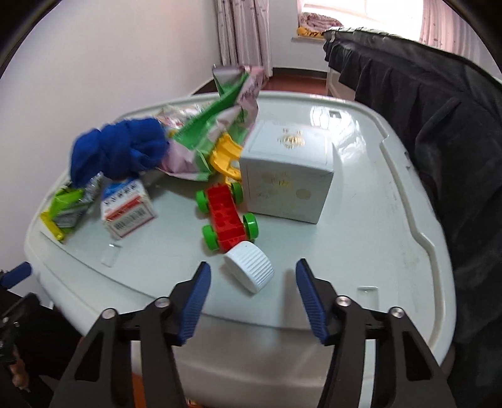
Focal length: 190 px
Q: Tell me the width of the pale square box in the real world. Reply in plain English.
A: I'd put it at 6.3 cm.
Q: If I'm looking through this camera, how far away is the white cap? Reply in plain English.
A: Approximately 10.7 cm.
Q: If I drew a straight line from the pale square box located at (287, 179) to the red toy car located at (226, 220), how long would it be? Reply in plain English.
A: About 5.3 cm.
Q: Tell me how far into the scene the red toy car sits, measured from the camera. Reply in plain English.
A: About 14.3 cm from the camera.
